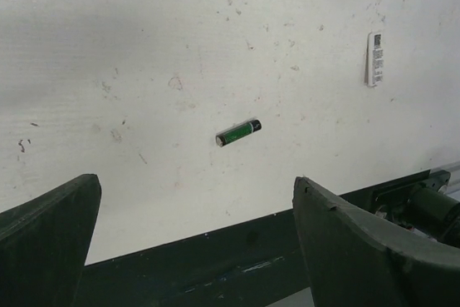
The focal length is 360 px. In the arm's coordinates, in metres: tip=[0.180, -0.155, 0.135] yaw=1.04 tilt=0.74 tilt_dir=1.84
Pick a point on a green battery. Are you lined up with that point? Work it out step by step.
Green battery: pixel (250, 127)
Spot straight below the gripper: (104, 106)
Gap right in the picture ≈ 0.124 m
Gap up in the picture ≈ -0.035 m
Picture right, in the arm's axes = (cos(yaw), sin(yaw)) = (cos(1.04), sin(1.04)) = (0.506, 0.862)
Picture up, in the arm's axes = (-sin(yaw), cos(yaw)) = (-0.862, 0.506)
Move = gap right × picture right + gap up × picture up = 0.124 × (0.506, 0.862) + (-0.035) × (-0.862, 0.506) = (0.093, 0.089) m
Target = tip + move = (0.180, -0.155) + (0.093, 0.089) = (0.273, -0.066) m
Distance to move = √(0.093² + 0.089²) = 0.129 m
Lined up (within 0.02 m)? 0.129 ≥ 0.02, so no
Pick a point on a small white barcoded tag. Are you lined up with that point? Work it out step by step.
Small white barcoded tag: pixel (374, 53)
Spot straight below the gripper: (104, 106)
Gap right in the picture ≈ 0.288 m
Gap up in the picture ≈ 0.017 m
Picture right, in the arm's axes = (cos(yaw), sin(yaw)) = (cos(1.04), sin(1.04)) = (0.506, 0.862)
Picture up, in the arm's axes = (-sin(yaw), cos(yaw)) = (-0.862, 0.506)
Move = gap right × picture right + gap up × picture up = 0.288 × (0.506, 0.862) + 0.017 × (-0.862, 0.506) = (0.131, 0.257) m
Target = tip + move = (0.180, -0.155) + (0.131, 0.257) = (0.311, 0.102) m
Distance to move = √(0.131² + 0.257²) = 0.288 m
Lined up (within 0.02 m)? 0.288 ≥ 0.02, so no
